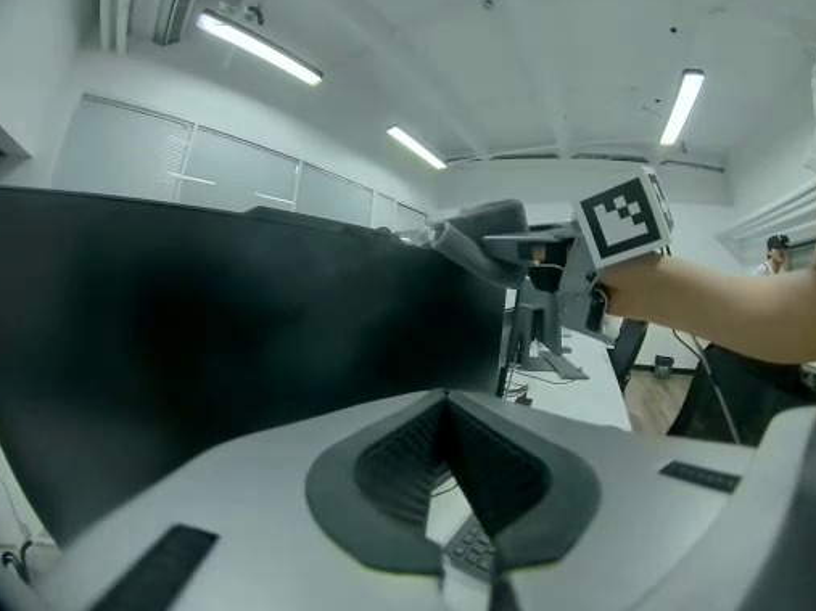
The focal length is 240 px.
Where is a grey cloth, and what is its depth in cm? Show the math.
Location: (464, 251)
Endpoints: (478, 206), (478, 277)
Size in pixels = 277 − 206 = 71 px
Real size ≈ 8.5 cm
Distance = focal length × real size ÷ size in pixels = 240 × 8.5 ÷ 71 = 28.7 cm
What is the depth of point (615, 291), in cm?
20.4
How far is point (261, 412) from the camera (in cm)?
13.7
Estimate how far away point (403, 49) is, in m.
2.132
